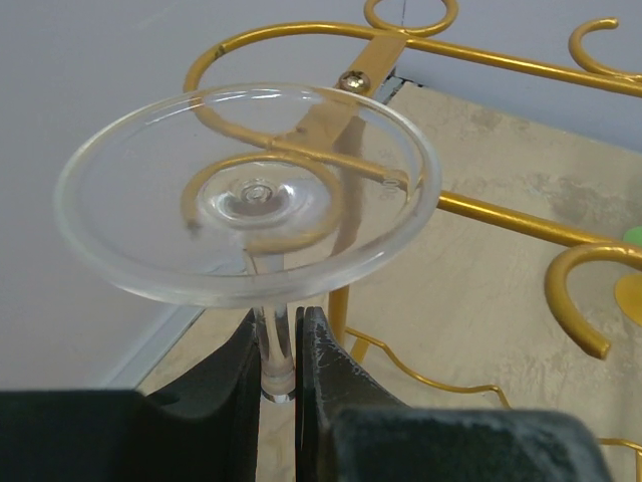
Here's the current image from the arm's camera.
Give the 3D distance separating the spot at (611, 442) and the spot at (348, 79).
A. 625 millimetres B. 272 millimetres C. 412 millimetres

C.

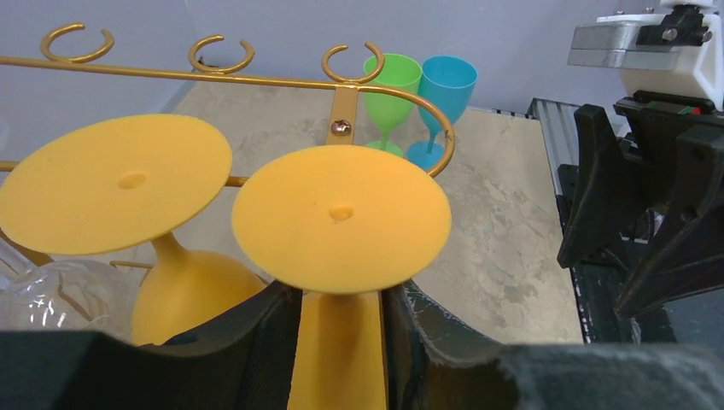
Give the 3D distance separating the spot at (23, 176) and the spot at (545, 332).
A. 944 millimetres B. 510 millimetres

B.

